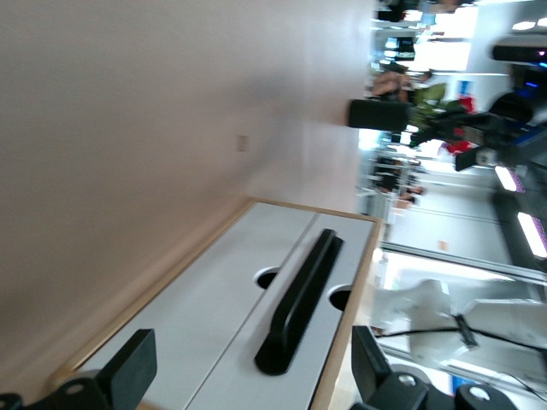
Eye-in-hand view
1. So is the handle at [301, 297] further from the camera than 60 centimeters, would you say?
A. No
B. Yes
A
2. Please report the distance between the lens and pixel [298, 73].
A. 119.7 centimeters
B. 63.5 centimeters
B
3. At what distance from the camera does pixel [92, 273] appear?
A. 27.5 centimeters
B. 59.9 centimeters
A
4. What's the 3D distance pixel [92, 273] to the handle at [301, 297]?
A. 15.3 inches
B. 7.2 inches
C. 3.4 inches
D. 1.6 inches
B
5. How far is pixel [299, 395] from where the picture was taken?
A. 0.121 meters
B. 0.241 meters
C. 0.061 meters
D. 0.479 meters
B
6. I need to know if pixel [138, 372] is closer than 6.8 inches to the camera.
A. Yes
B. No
A
